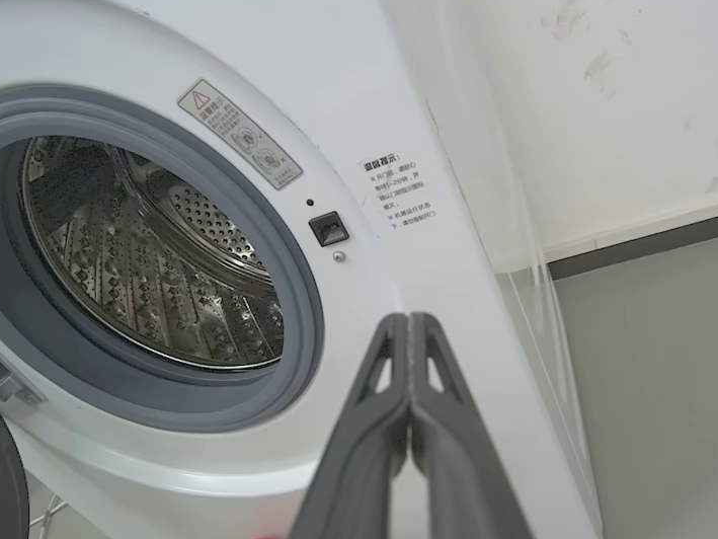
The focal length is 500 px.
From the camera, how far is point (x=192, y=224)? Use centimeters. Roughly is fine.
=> Maybe 89 centimeters.
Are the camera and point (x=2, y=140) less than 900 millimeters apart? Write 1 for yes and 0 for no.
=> 1
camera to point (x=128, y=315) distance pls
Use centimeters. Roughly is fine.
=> Roughly 75 centimeters.
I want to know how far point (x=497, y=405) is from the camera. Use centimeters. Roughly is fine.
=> Looks like 38 centimeters.
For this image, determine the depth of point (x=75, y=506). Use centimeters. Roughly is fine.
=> 64 centimeters or so.
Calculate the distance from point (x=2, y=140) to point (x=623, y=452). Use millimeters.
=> Around 728 millimeters.
